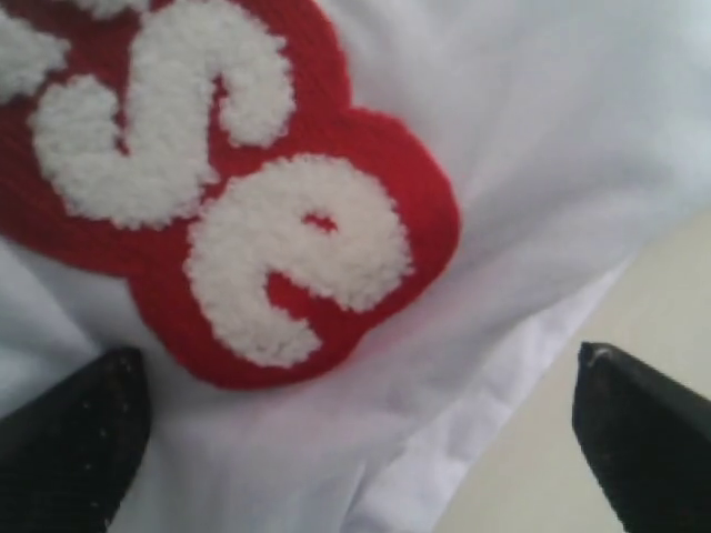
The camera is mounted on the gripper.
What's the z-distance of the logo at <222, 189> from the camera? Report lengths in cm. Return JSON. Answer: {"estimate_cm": 11.0}
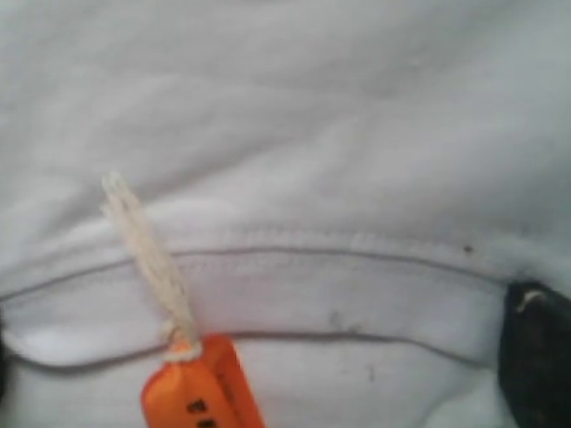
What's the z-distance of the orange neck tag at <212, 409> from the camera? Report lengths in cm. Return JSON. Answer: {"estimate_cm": 10.3}
